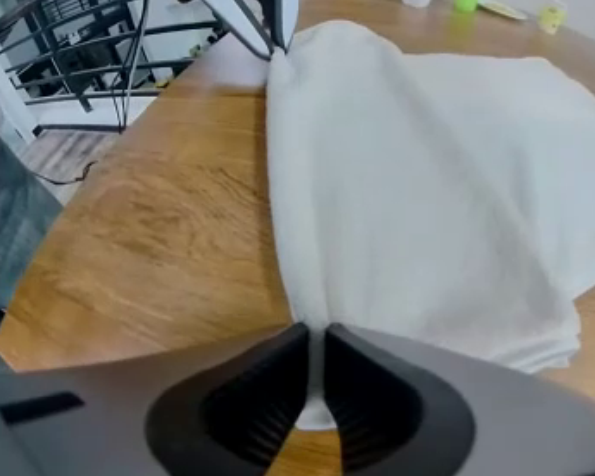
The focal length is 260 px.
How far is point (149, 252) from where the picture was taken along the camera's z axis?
151 millimetres

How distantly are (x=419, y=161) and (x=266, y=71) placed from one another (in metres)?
0.192

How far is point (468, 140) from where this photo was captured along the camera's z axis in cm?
15.7

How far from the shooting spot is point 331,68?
0.634ft

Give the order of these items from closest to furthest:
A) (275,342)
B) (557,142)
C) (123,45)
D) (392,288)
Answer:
(275,342), (392,288), (557,142), (123,45)

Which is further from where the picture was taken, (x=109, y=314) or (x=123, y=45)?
(x=123, y=45)

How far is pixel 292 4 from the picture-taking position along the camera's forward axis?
188 mm

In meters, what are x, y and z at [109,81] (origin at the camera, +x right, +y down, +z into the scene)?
(-3.310, -2.523, 3.471)

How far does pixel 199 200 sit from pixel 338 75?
0.153m

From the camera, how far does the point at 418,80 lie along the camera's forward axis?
19.8cm

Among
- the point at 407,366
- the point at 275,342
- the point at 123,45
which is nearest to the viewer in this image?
the point at 407,366

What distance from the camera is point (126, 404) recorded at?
5.4cm

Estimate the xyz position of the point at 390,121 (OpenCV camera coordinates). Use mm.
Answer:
(67, -84, 168)

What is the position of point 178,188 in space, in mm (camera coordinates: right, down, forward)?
(-83, -32, 172)

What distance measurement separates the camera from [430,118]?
166mm

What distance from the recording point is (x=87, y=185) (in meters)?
0.184

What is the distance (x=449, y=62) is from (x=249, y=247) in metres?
0.291

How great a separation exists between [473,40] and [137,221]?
0.483 metres

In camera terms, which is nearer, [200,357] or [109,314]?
[200,357]

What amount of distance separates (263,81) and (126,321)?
0.761ft

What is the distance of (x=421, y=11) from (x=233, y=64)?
0.382 metres

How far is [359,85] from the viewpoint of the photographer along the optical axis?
185 millimetres

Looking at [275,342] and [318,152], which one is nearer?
[275,342]
